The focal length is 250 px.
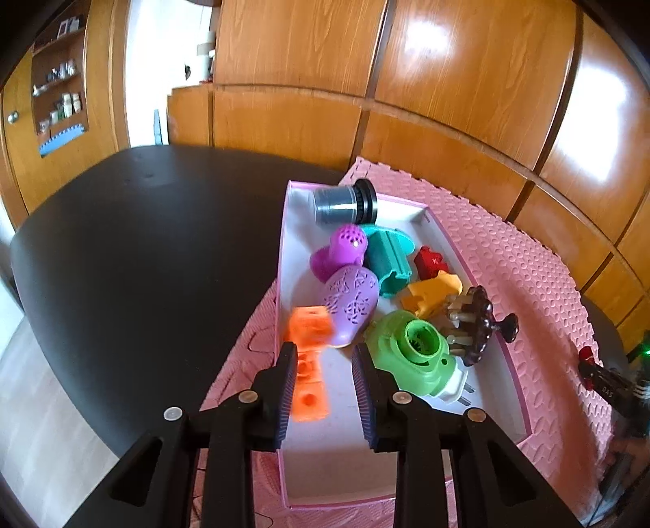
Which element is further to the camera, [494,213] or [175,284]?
[494,213]

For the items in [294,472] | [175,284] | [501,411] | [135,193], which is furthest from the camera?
[135,193]

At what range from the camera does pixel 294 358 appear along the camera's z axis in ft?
0.35

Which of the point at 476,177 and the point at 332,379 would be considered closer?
the point at 332,379

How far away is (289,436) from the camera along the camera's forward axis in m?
0.13

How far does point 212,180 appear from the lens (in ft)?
1.26

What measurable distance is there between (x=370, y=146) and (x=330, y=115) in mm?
106

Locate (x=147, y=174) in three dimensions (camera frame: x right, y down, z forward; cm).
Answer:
(-37.6, -23.2, 39.8)

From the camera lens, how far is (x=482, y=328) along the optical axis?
146 mm

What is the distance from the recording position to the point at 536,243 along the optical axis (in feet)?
1.37

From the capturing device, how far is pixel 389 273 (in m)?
0.20

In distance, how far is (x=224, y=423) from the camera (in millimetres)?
63

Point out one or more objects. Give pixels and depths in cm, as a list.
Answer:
- pink-rimmed tray (511,375): 15.2 cm
- purple perforated cap (341,251): 20.4 cm
- dark brown spoked knob (475,324): 15.1 cm
- black table (141,251): 24.7 cm
- grey-and-black cylinder (345,202): 24.1 cm
- lilac egg-shaped shell (351,300): 17.1 cm

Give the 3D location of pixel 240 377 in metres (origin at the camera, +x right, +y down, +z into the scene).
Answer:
(-0.055, 0.063, 0.151)

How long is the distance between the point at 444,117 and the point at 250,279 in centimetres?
44.9

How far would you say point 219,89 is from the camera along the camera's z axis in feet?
1.41

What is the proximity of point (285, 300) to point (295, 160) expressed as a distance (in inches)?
16.15

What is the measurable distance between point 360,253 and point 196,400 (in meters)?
0.17
